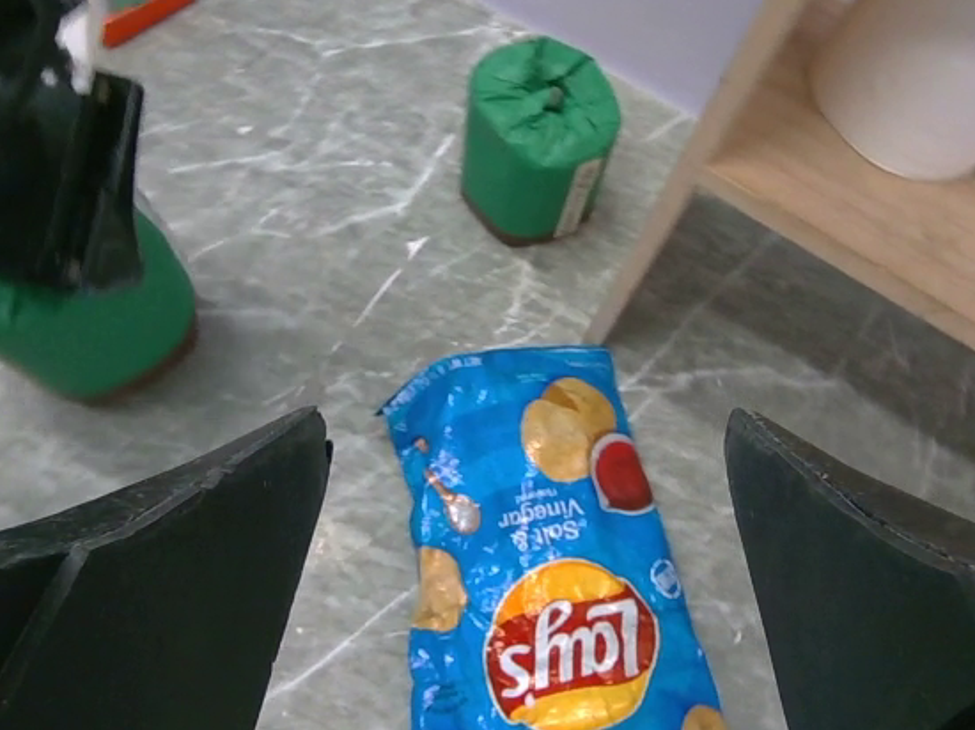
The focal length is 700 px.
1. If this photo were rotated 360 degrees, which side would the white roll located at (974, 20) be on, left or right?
right
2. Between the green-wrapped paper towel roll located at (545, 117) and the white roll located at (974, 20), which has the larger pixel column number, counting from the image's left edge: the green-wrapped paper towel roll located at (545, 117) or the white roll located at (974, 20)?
the white roll
